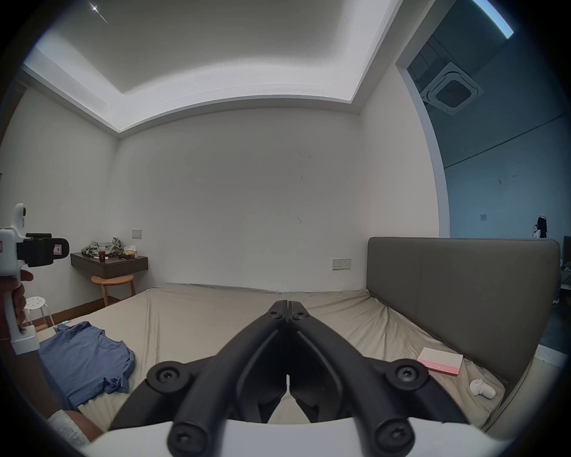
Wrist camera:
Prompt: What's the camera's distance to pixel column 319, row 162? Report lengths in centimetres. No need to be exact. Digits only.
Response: 153

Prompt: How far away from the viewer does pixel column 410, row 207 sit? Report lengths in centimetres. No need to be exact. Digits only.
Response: 95

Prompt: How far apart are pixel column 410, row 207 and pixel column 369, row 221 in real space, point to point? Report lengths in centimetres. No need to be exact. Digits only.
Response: 57

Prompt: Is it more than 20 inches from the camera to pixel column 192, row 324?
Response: yes

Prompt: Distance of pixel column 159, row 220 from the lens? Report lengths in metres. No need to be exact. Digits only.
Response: 1.50

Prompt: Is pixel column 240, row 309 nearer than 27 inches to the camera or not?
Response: no

